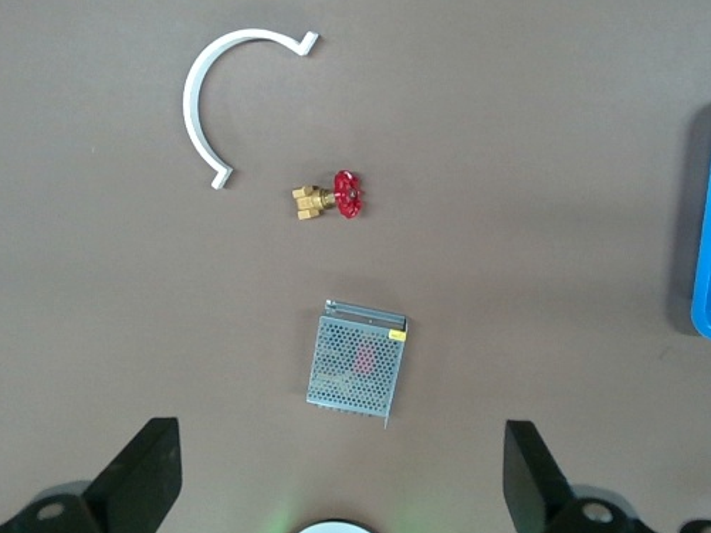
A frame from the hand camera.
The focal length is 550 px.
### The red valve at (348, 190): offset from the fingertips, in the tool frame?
Left 20 millimeters / up 80 millimeters / forward 429 millimeters

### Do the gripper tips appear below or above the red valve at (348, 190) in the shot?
Below

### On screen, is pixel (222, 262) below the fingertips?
No

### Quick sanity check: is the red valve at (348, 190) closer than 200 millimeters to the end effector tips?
No

